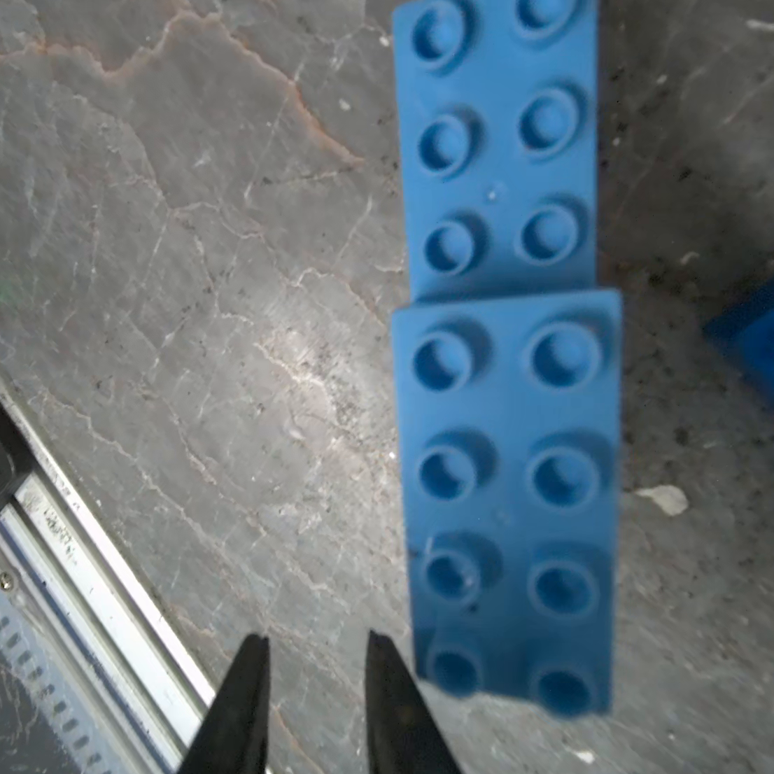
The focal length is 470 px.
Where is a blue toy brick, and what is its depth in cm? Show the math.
Location: (494, 43)
Edge pixels: (400, 137), (595, 128)
Size in the image = sqrt((595 - 400)^2 + (137 - 128)^2) = 195 px
Actual size ≈ 3.0 cm
Depth = focal length * actual size / size in the image = 470 * 3.0 / 195 = 7.2 cm
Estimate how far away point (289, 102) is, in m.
0.149
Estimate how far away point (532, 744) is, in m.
0.164
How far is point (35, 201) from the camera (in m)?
0.198
